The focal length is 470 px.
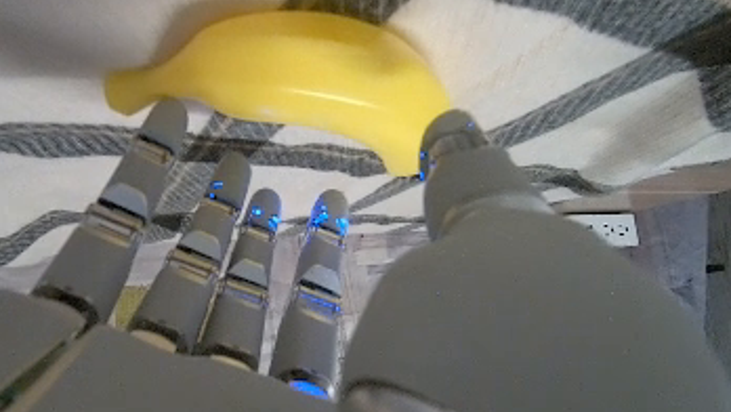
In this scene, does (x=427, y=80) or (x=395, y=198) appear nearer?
(x=427, y=80)

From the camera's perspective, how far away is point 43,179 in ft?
0.788

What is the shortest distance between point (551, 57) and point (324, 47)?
0.113m

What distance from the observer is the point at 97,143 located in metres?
0.212

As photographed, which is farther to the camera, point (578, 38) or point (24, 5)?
point (578, 38)

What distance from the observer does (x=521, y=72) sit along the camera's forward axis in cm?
22.9

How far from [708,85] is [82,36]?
0.900 ft

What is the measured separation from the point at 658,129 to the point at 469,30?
0.173 m

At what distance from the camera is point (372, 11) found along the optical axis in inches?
6.39

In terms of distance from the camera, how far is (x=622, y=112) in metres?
0.308

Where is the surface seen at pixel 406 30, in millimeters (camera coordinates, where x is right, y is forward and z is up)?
(12, 177, 57)

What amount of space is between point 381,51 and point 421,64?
18 mm

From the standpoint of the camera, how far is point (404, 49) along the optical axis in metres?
0.168

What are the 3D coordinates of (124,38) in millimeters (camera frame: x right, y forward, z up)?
(-79, 144, 51)

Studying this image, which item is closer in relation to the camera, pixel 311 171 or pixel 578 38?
pixel 578 38

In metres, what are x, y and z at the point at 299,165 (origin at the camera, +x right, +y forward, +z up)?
(-0.044, 0.298, 0.024)

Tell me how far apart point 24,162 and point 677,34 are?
301 millimetres

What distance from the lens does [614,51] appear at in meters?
0.229

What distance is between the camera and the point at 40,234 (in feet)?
1.066

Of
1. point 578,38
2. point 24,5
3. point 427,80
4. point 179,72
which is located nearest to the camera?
point 24,5

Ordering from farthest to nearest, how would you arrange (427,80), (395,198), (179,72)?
(395,198) > (427,80) > (179,72)

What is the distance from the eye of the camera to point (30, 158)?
0.691 feet

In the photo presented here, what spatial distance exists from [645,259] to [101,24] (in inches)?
34.45
